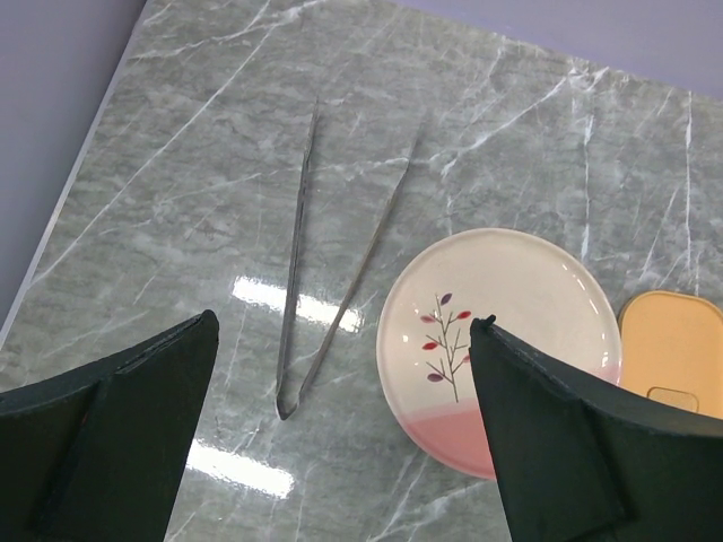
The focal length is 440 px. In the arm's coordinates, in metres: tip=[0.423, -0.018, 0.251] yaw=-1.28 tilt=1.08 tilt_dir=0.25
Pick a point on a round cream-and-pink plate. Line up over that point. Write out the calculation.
Round cream-and-pink plate: pixel (529, 291)
Spot straight below the gripper: (335, 349)
Gap right in the picture ≈ 0.169 m
Gap up in the picture ≈ 0.051 m
Picture right, in the arm's axes = (cos(yaw), sin(yaw)) = (cos(-1.28), sin(-1.28)) = (0.287, -0.958)
Picture up, in the arm's axes = (-sin(yaw), cos(yaw)) = (0.958, 0.287)
Move = gap right × picture right + gap up × picture up = 0.169 × (0.287, -0.958) + 0.051 × (0.958, 0.287) = (0.097, -0.147) m
Goal = tip + move = (0.423, -0.018) + (0.097, -0.147) = (0.520, -0.165) m
Distance to move = √(0.097² + (-0.147)²) = 0.176 m
Lined up to begin with (within 0.02 m)? 0.176 ≥ 0.02, so no
